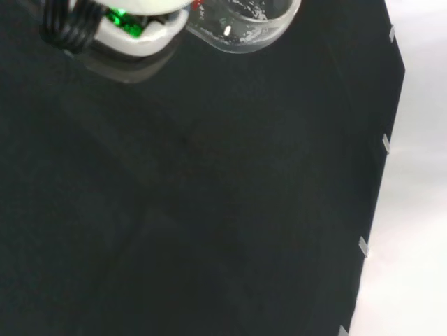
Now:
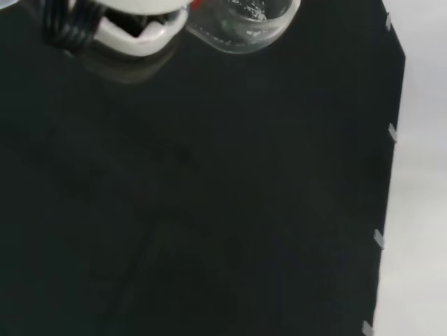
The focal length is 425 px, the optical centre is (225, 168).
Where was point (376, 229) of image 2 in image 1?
[361, 237]
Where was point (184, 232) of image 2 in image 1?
[172, 217]
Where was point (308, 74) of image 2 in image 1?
[310, 74]
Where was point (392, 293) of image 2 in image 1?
[371, 301]
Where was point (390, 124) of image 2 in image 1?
[384, 134]
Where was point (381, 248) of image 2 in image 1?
[364, 255]
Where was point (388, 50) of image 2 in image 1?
[389, 61]
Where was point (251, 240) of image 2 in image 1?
[238, 233]
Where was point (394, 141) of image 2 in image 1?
[387, 152]
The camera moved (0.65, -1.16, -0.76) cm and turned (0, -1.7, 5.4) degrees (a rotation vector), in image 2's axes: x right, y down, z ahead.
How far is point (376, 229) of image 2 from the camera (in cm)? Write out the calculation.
In image 1: (361, 237)
Lens distortion: small
With the camera's turn undone = (361, 237) rotated by (0, 1.7, -5.4) degrees = (381, 224)
Disparity in x = 381 − 376 = 5 px, too small to triangulate
Depth ≈ 78.4 cm
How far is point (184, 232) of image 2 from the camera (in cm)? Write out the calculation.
In image 1: (172, 217)
Lens distortion: small
With the camera's turn undone = (172, 217) rotated by (0, 1.7, -5.4) degrees = (190, 221)
Disparity in y = 221 − 232 = -11 px
Pixels from centre = 221 − 168 = 53 px
Depth = (focal length × move down − pixels from centre × move ahead) / disparity = (425 × (-1.16) − 53 × (-0.76)) / (-11) = (-493 − (-40.28)) / (-11) = -452.72 / (-11) = 41.2 cm
